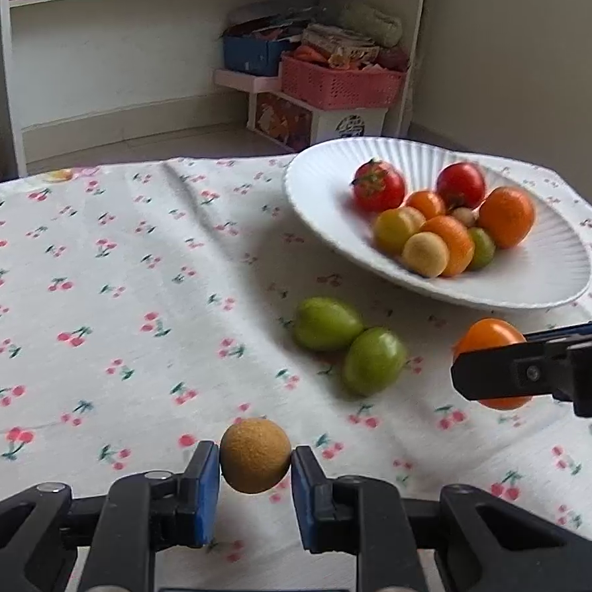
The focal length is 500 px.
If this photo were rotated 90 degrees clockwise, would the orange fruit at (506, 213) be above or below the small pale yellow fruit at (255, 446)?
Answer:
below
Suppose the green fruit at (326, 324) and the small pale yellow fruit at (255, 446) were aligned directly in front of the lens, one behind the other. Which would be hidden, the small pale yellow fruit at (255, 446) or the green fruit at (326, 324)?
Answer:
the green fruit
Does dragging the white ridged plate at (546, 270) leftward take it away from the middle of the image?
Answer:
no
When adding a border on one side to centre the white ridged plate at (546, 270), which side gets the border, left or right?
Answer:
right
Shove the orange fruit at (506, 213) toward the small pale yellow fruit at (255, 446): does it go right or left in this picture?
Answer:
left
